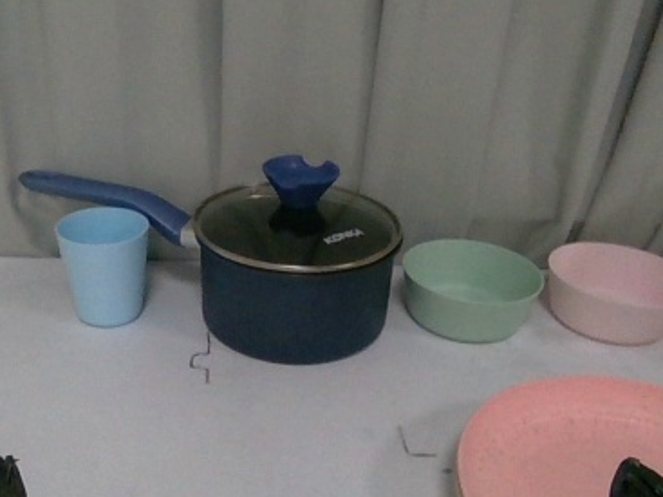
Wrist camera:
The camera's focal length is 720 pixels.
How far forward is the pink plate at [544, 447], measured from the fingertips along where the gripper points? Tell me briefly. Close to 286 mm.
Looking at the image, is the pink plate situated on the gripper's left or right? Tell me briefly. The answer is right.
